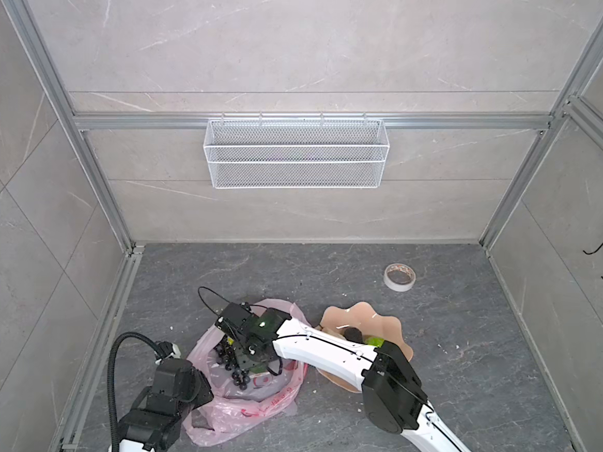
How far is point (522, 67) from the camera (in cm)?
85.1
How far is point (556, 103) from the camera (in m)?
0.906
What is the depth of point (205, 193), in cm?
112.4
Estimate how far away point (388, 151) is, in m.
0.867
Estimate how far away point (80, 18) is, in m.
0.771
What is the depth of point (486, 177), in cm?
108.1
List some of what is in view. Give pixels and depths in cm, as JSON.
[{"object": "white wire mesh basket", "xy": [238, 160], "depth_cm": 89.4}, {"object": "white tape roll", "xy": [388, 284], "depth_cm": 110.9}]
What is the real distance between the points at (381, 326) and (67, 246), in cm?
83.2
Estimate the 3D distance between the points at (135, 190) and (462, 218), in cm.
100.5
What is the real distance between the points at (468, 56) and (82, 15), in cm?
82.3
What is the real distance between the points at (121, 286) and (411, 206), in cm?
92.9
